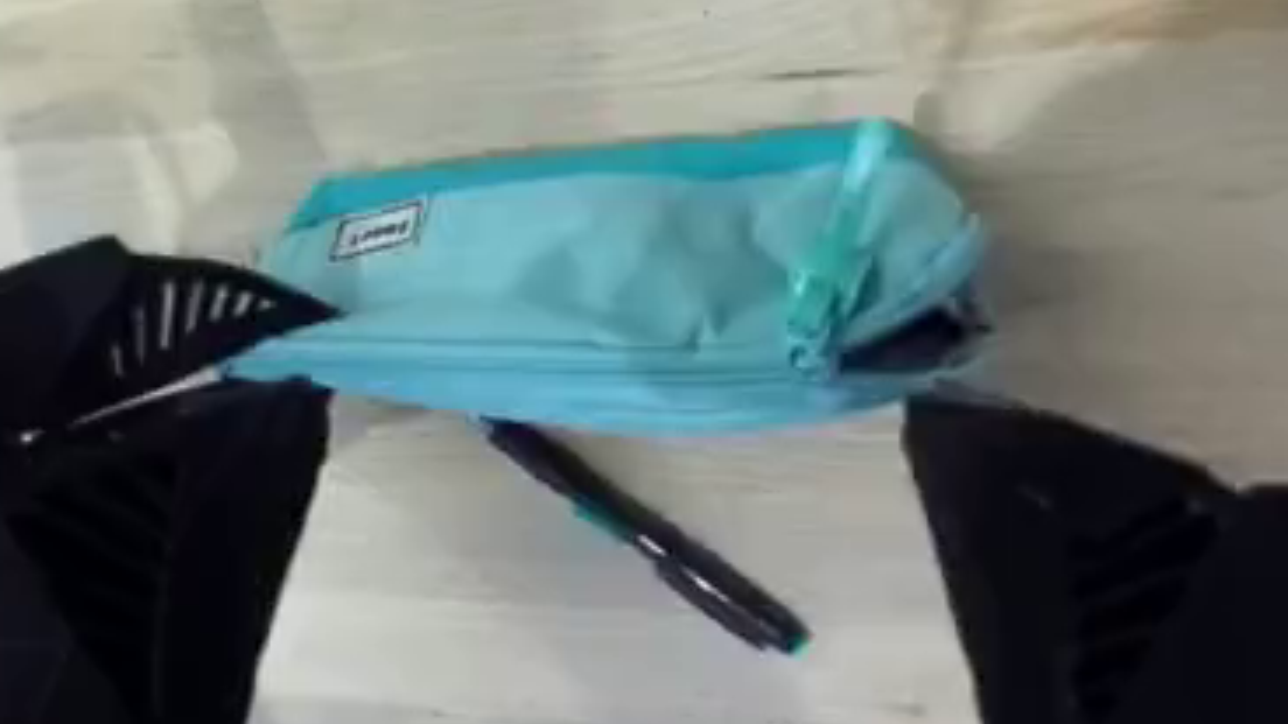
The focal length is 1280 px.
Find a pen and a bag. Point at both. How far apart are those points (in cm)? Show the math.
Pen: at (698, 571), depth ≈ 43.4 cm
Bag: at (687, 285), depth ≈ 34.4 cm
Offset in the image plane ≈ 9.5 cm
Depth offset = 43.4 − 34.4 = 9.0 cm
Total distance = √(offset in the image plane² + depth offset²) = √(9.5² + 9.0²) = 13.1 cm
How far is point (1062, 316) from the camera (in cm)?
38.2
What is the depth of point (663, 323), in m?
0.337
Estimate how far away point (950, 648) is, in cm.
41.5
